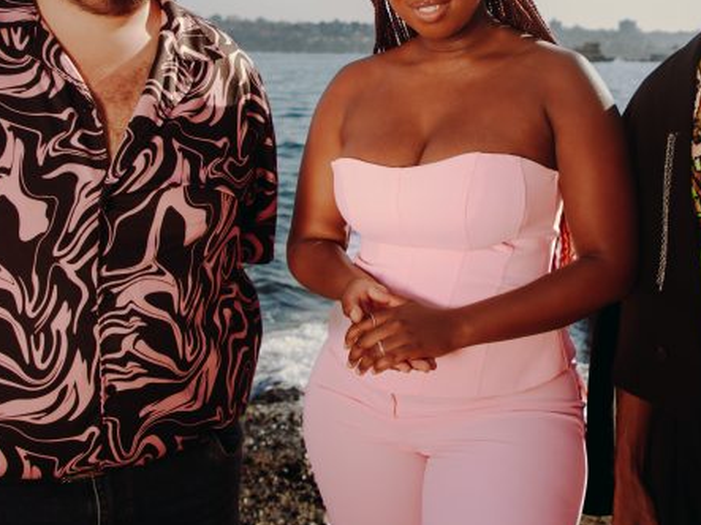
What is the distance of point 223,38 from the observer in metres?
3.12

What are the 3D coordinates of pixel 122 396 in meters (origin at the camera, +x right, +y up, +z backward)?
(-0.61, -0.36, -2.71)

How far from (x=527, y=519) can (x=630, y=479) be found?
66cm

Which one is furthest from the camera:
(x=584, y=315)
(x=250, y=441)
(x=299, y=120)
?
(x=299, y=120)

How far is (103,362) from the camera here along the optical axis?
8.83ft

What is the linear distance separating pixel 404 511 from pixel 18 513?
1.04 m

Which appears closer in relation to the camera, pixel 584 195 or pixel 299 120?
pixel 584 195

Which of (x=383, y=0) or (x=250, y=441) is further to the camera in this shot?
(x=250, y=441)

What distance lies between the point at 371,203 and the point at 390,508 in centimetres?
93

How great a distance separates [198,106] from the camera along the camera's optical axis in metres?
2.85

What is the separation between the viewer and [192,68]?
291 cm

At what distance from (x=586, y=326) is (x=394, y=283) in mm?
10434

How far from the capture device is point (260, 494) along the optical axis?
663 cm

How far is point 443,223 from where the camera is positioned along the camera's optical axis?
282 cm

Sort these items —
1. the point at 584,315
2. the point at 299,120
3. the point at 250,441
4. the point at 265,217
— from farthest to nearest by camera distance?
the point at 299,120
the point at 250,441
the point at 265,217
the point at 584,315

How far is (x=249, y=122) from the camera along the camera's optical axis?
3.04 meters

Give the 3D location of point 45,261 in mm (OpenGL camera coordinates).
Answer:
(-798, 13, -2639)

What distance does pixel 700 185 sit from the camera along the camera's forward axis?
2.77m

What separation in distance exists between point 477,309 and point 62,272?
1134 millimetres

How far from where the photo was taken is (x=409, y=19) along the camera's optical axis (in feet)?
9.60

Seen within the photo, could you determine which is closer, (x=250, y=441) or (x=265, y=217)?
(x=265, y=217)

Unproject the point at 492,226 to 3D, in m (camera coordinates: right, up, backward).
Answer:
(0.44, 0.11, -2.78)

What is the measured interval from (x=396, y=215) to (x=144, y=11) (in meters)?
1.00
